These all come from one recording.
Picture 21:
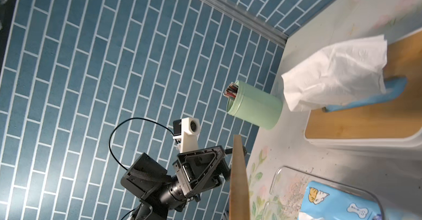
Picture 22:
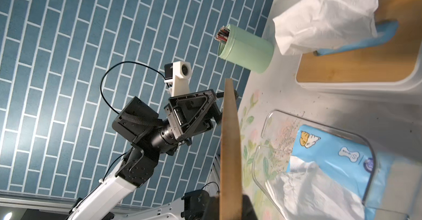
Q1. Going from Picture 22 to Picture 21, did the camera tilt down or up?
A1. Up

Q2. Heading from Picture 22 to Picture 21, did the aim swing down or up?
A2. Up

